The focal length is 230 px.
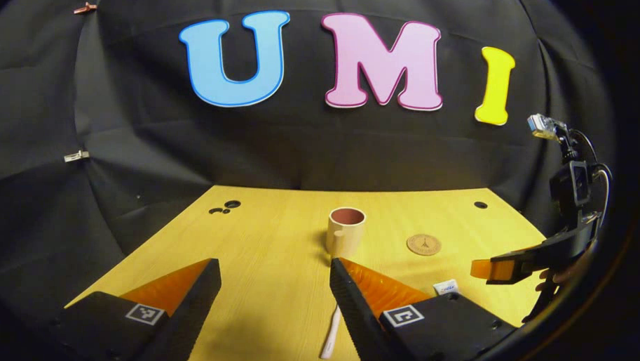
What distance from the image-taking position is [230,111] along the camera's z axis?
0.607 metres

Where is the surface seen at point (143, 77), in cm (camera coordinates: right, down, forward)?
(-57.0, -38.4, 49.5)

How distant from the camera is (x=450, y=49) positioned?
0.494m

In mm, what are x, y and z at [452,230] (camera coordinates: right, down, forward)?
(380, 162, 544)

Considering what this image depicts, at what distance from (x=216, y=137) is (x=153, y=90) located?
0.293 meters

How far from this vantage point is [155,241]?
0.424m

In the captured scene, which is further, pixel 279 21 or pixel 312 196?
pixel 312 196

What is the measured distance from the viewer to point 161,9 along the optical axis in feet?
1.243

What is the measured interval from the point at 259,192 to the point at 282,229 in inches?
9.30

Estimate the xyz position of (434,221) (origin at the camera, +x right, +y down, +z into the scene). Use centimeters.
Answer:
(34.0, 14.0, 59.3)

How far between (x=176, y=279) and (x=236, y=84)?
0.609 meters

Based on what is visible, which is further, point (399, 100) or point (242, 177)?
point (242, 177)

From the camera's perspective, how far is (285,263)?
440 mm

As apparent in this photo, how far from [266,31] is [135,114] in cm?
54.5

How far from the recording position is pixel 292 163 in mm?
707

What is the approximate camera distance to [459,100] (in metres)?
0.583

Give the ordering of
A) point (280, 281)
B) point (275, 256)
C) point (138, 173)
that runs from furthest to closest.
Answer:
point (138, 173)
point (275, 256)
point (280, 281)

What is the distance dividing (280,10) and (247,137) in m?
0.455

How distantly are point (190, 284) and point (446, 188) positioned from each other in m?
0.860

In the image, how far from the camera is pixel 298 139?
0.663 meters

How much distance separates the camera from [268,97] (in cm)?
58.4

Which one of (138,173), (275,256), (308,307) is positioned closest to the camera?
(308,307)

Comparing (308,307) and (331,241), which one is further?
(331,241)
